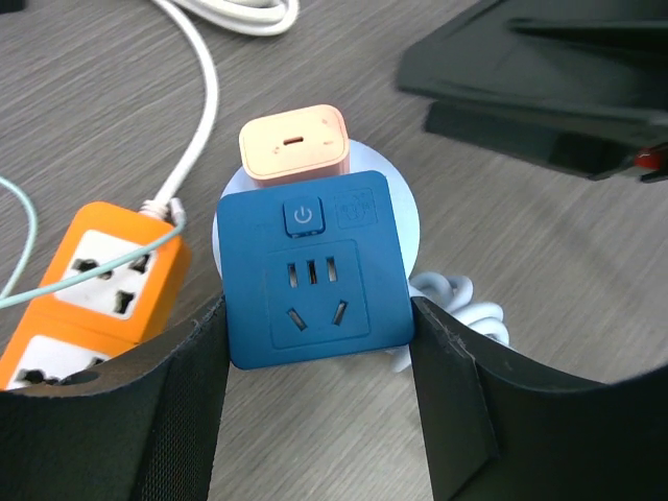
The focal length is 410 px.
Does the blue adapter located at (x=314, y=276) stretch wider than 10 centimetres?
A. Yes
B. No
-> B
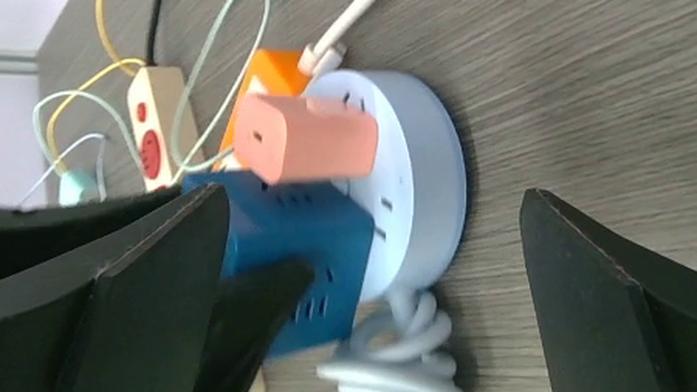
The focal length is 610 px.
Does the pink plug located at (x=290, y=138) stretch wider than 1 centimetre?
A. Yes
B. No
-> A
